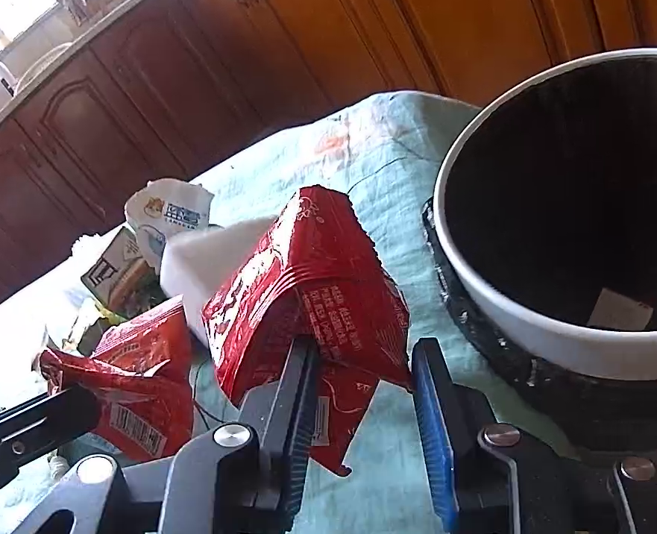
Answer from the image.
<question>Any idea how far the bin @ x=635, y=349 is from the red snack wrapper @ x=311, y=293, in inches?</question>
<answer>4.3in</answer>
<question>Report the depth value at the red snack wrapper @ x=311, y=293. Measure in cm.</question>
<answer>12.3cm</answer>
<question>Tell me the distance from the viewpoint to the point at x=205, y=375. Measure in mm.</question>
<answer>264mm</answer>
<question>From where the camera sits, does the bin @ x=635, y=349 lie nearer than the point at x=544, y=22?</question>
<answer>yes</answer>
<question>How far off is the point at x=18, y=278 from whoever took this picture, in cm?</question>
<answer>134.8cm</answer>
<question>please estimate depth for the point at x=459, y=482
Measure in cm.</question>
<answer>7.3cm</answer>
